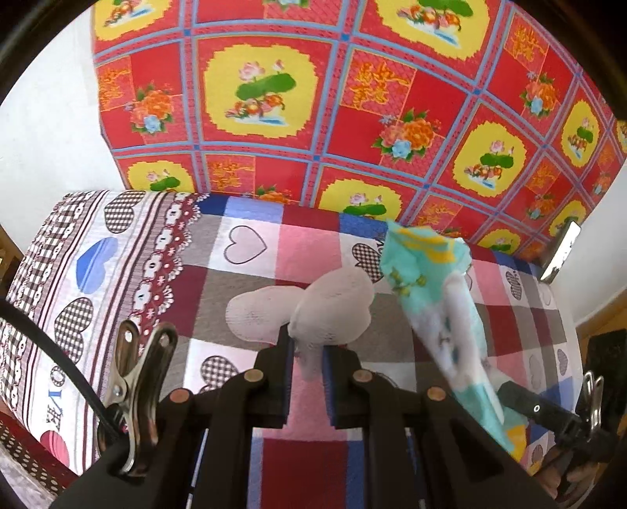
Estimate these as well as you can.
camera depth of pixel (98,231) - 24 cm
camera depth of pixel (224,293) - 23 cm
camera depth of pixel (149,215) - 27 cm
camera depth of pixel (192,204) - 28 cm
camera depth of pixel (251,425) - 7 cm
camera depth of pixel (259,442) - 16 cm
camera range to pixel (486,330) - 25 cm
